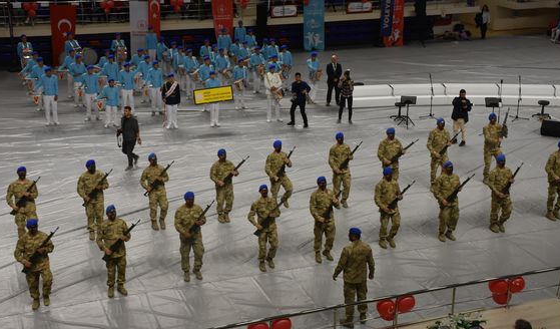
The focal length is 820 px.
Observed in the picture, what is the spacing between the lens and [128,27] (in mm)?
32914

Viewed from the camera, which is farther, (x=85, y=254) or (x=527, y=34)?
(x=527, y=34)

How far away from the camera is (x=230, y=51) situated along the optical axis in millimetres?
29575

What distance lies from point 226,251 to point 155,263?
146 centimetres

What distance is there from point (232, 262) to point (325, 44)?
75.7ft

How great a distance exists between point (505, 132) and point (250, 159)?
21.5ft

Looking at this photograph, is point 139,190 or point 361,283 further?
point 139,190

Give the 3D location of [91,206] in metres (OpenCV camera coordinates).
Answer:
(-3.83, 0.84, 16.63)

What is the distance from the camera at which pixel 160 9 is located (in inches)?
1302

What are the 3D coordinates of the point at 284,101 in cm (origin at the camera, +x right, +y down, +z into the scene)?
(13, -209, 2732)

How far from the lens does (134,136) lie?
20.2 m

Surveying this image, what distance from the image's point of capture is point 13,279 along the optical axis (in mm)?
15090

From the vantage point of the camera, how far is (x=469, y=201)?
1912 cm

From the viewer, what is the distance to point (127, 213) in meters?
18.1

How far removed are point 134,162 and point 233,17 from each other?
1474 centimetres

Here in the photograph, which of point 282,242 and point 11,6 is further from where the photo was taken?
point 11,6

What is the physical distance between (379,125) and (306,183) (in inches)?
218

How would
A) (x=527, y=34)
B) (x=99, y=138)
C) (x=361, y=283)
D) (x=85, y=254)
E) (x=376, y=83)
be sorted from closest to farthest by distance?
(x=361, y=283), (x=85, y=254), (x=99, y=138), (x=376, y=83), (x=527, y=34)

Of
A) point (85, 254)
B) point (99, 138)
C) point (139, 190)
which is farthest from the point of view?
point (99, 138)

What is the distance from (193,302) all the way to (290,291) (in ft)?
5.76

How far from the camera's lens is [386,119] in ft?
83.3

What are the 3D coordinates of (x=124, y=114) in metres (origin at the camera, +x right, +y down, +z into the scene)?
(-3.78, -1.21, 19.96)

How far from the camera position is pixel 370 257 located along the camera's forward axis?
13.3m
